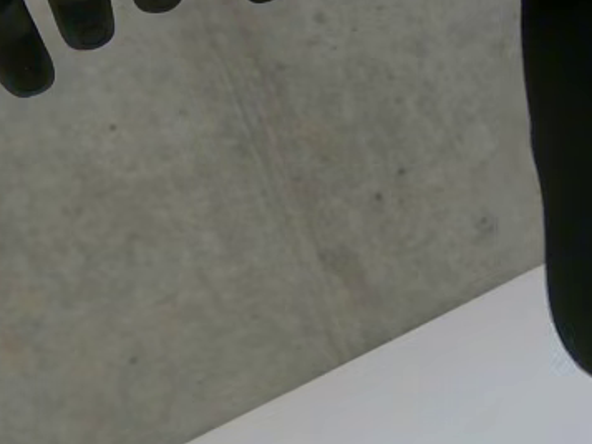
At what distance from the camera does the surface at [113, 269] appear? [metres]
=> about 0.633 m
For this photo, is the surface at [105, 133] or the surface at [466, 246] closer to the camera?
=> the surface at [105, 133]
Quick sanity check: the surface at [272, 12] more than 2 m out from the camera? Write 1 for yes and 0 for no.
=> 0
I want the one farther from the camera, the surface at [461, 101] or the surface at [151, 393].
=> the surface at [461, 101]
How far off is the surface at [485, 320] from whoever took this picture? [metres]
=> about 0.690 m
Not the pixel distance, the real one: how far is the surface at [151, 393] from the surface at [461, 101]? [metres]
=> about 0.469 m
